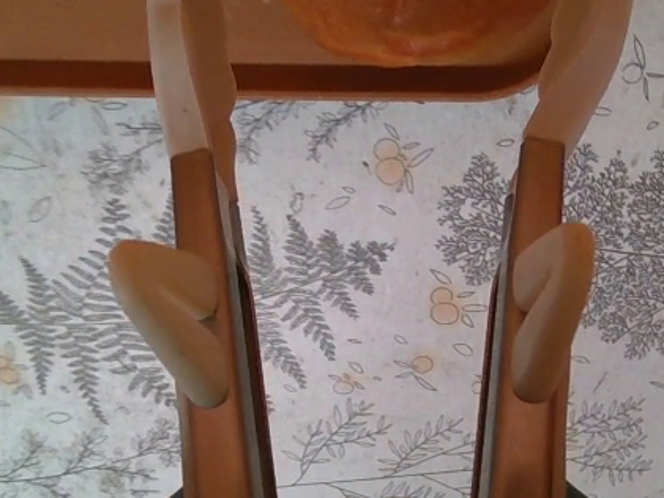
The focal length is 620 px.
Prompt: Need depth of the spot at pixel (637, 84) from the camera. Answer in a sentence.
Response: In this image, the depth of the spot at pixel (637, 84) is roughly 205 millimetres.

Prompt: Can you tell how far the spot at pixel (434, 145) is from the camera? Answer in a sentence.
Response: The camera is separated from the spot at pixel (434, 145) by 215 millimetres.

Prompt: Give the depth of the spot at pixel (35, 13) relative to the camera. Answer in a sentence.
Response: The spot at pixel (35, 13) lies at roughly 204 millimetres from the camera.

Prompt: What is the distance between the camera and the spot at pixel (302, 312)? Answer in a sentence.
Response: Along the camera's viewing axis, the spot at pixel (302, 312) is 239 millimetres out.

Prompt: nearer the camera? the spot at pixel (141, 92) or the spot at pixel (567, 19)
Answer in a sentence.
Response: Of the spot at pixel (141, 92) and the spot at pixel (567, 19), nearest the camera position is the spot at pixel (567, 19).

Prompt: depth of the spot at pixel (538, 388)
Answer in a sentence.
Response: The spot at pixel (538, 388) is at a depth of 72 millimetres.

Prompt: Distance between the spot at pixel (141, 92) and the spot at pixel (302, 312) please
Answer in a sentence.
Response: As the crow flies, the spot at pixel (141, 92) to the spot at pixel (302, 312) is 97 millimetres.

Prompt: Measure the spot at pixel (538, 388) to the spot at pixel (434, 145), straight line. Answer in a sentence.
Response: A string stretched from the spot at pixel (538, 388) to the spot at pixel (434, 145) would measure 152 millimetres.

